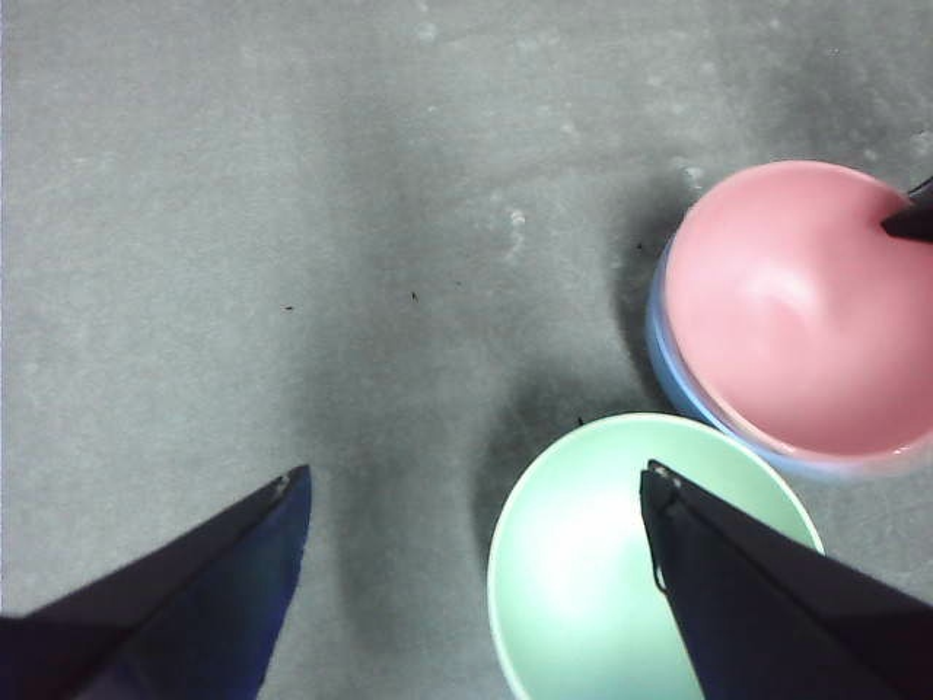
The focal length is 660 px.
In the image from the wrist camera, what shift lines the gripper up on the green bowl near (585, 627)?
A) right: 0.054 m, down: 0.174 m
B) left: 0.054 m, down: 0.174 m
C) left: 0.054 m, up: 0.174 m
D) right: 0.054 m, up: 0.174 m
-> A
How deep is the green bowl near (585, 627) relative to the fingertips, in the gripper's pointing direction?
A) 0.148 m
B) 0.103 m
C) 0.071 m
-> A
